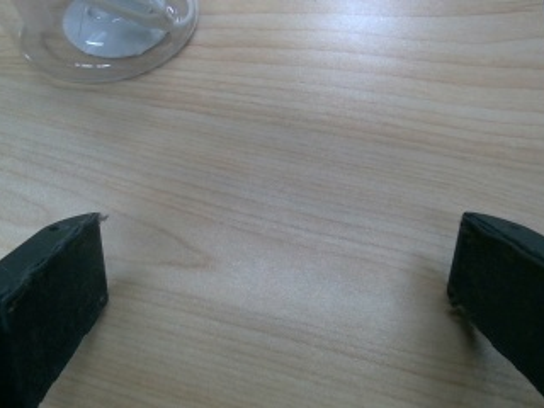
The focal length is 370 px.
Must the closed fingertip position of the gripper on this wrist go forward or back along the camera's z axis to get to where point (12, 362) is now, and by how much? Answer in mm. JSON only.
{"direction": "back", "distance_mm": 58}

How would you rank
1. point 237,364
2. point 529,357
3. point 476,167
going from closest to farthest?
point 529,357
point 237,364
point 476,167

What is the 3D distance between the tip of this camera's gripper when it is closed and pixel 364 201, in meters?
0.029

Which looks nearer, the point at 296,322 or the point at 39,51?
the point at 296,322

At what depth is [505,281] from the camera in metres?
0.074

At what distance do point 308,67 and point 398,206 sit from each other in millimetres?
64

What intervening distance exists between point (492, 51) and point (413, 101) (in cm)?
4.3

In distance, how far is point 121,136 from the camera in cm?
12.5

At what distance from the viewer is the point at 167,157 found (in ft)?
0.400

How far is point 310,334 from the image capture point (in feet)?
0.325

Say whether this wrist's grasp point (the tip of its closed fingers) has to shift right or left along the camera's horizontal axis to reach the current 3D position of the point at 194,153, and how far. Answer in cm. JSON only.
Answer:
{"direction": "left", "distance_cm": 2.7}

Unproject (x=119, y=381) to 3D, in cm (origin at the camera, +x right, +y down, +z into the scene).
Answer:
(-3.9, 4.6, 9.2)

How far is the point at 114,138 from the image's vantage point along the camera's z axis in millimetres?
125

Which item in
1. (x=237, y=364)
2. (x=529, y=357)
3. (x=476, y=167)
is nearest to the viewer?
(x=529, y=357)

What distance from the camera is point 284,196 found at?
117mm

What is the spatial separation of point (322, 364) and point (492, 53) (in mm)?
134

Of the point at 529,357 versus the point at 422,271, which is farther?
the point at 422,271

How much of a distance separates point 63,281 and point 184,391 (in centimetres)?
4.4

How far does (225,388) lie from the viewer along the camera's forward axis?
0.303 ft

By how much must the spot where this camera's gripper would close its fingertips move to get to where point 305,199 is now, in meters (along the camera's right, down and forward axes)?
(0.009, -0.008, 0.004)

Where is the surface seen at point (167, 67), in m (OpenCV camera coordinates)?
(-0.041, -0.053, 0.140)

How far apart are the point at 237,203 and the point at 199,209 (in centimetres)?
1.2

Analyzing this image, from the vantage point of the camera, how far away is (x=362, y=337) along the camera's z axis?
9.9cm

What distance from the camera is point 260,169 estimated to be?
0.121 meters

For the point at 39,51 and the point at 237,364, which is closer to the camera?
the point at 237,364

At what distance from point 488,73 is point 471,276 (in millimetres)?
96

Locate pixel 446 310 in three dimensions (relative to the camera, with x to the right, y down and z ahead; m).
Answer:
(0.047, 0.029, 0.104)
